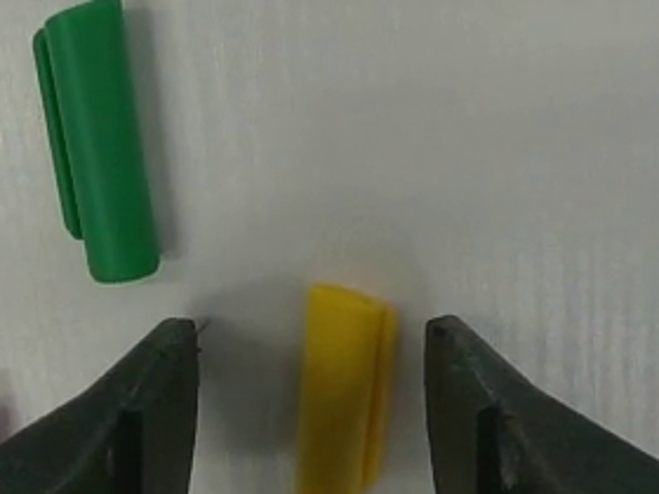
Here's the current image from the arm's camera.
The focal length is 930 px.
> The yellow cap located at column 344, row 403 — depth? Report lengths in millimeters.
The estimated depth of the yellow cap located at column 344, row 403 from the camera is 148 millimeters.
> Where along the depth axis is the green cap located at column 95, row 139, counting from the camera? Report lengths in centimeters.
The green cap located at column 95, row 139 has a depth from the camera of 13.5 centimeters.
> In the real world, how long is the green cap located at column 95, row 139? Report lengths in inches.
The span of the green cap located at column 95, row 139 along its longest direction is 1.6 inches.
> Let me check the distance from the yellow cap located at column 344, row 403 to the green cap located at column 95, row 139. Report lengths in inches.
Measured in 3D, the distance from the yellow cap located at column 344, row 403 to the green cap located at column 95, row 139 is 2.2 inches.
